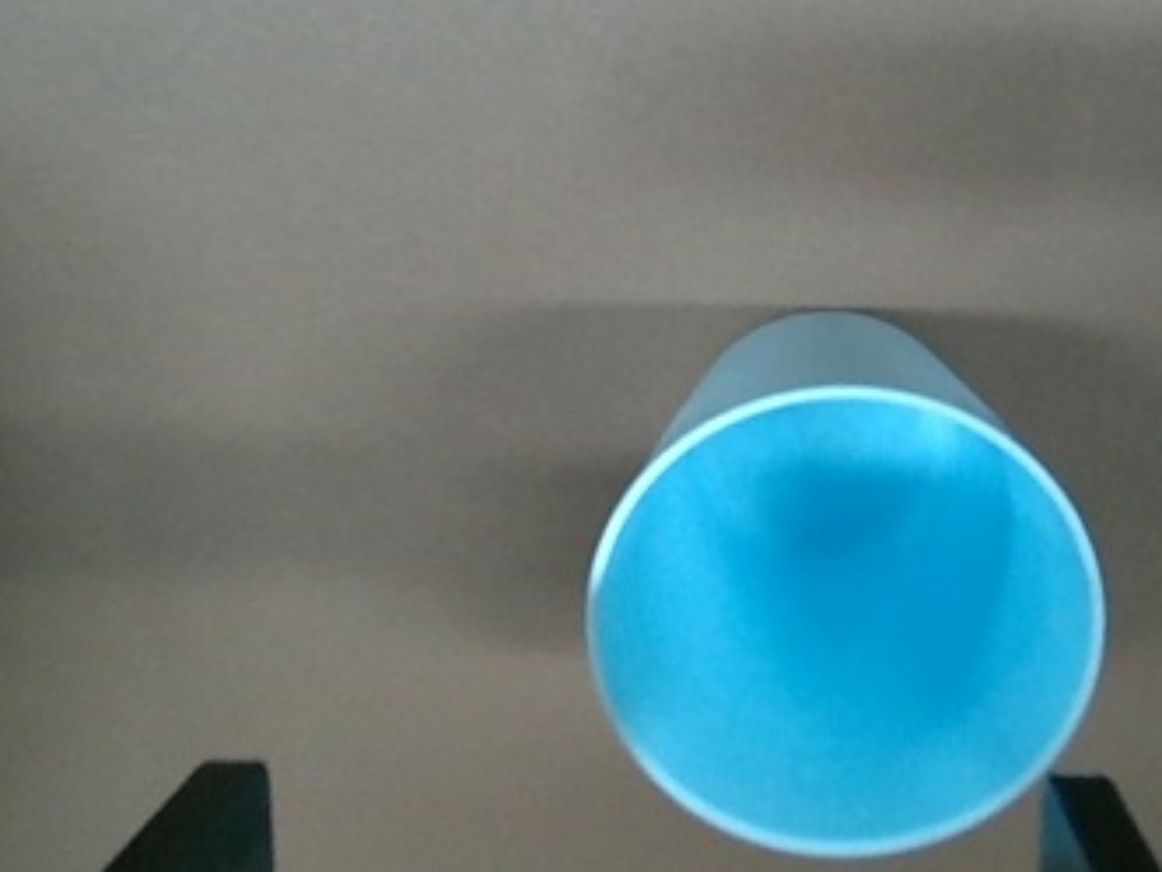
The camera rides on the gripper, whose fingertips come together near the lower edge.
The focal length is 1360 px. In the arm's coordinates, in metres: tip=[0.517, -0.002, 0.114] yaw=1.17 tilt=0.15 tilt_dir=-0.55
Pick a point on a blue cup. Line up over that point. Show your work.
Blue cup: pixel (845, 586)
Where the gripper would land: (701, 532)
Gap right in the image ≈ 0.028 m
Gap up in the image ≈ -0.014 m
Image right, in the arm's axes = (cos(yaw), sin(yaw)) = (cos(1.17), sin(1.17)) = (0.390, 0.921)
Image up, in the arm's axes = (-sin(yaw), cos(yaw)) = (-0.921, 0.390)
Move = gap right · image right + gap up · image up = 0.028 · (0.390, 0.921) + (-0.014) · (-0.921, 0.390) = (0.024, 0.020) m
Goal = tip + move = (0.517, -0.002) + (0.024, 0.020) = (0.541, 0.018) m
Length of the move = √(0.024² + 0.020²) = 0.031 m
Lined up to begin with (within 0.02 m)? 0.031 ≥ 0.02, so no
